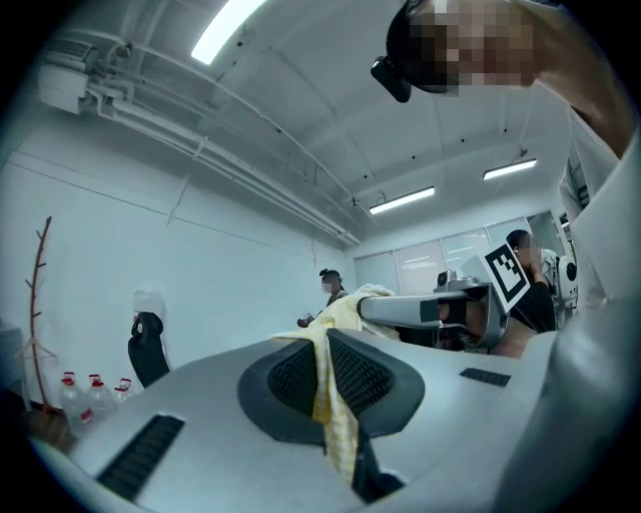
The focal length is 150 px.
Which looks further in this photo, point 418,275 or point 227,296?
point 418,275

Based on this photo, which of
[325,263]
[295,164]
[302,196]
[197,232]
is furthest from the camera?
[325,263]

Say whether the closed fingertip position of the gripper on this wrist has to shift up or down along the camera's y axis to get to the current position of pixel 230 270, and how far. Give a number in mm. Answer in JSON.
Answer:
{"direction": "down", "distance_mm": 128}

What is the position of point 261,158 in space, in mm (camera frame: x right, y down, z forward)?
(-995, -1621, 2207)

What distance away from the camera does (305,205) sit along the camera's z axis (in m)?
2.216

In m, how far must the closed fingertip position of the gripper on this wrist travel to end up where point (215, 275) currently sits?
1.829

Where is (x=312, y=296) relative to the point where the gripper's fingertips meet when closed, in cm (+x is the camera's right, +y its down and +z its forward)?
(-15.5, 70.2, 260.0)

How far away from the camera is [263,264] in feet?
6.732

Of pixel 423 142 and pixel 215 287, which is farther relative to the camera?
pixel 423 142

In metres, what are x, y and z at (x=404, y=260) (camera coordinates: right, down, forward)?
(1.862, 0.115, 3.146)

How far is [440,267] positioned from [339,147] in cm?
304.1

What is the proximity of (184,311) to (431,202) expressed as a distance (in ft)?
15.254

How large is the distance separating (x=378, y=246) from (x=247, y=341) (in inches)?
128.70

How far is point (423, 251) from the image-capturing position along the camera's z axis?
2937 millimetres

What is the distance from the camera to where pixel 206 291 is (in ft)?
4.500

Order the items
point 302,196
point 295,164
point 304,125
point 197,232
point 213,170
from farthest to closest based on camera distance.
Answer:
point 302,196
point 295,164
point 304,125
point 213,170
point 197,232

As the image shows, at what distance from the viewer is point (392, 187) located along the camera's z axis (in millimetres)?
3010

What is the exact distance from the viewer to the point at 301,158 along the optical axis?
2.400 meters

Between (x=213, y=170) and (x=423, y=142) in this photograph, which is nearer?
(x=213, y=170)

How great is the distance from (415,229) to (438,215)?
24.62 inches

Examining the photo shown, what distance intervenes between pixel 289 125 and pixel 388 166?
196.0 centimetres

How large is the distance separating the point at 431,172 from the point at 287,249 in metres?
3.241

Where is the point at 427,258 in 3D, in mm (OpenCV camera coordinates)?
(2276, 67, 2864)

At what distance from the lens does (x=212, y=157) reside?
1.231 m

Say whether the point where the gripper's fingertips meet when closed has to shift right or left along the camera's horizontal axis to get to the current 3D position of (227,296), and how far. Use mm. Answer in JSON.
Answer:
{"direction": "left", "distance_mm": 1076}

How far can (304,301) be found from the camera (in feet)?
8.270

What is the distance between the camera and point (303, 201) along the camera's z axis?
216.7 cm
